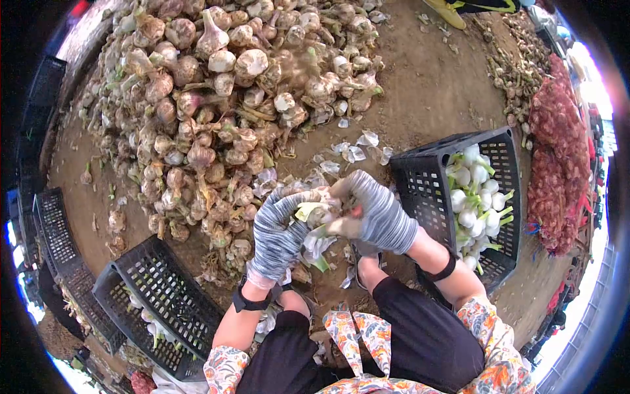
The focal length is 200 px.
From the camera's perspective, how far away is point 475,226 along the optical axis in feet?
1.263

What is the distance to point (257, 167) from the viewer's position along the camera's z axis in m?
0.445

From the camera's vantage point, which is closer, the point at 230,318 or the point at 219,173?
the point at 230,318

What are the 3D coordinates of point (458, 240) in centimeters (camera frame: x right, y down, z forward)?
(38.3, 10.6, 42.5)

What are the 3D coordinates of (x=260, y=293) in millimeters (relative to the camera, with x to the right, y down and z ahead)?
(-78, 135, 264)

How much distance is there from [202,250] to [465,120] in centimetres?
97.1

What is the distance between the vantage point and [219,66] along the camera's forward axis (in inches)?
9.67

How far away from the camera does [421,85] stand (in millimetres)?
503

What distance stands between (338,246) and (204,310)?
1.534 feet

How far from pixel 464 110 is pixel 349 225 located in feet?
2.170

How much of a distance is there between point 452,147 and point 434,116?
0.308 metres

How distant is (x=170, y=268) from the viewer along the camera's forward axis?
0.476 meters

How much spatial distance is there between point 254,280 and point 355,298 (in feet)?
1.434

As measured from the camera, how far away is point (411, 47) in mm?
480

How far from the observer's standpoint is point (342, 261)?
56.5 cm

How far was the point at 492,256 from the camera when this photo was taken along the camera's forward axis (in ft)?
1.497

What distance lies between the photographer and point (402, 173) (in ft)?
1.580

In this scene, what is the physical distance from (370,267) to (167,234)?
60.3 cm

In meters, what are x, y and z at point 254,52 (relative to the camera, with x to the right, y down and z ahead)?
(-0.095, -0.234, 0.248)
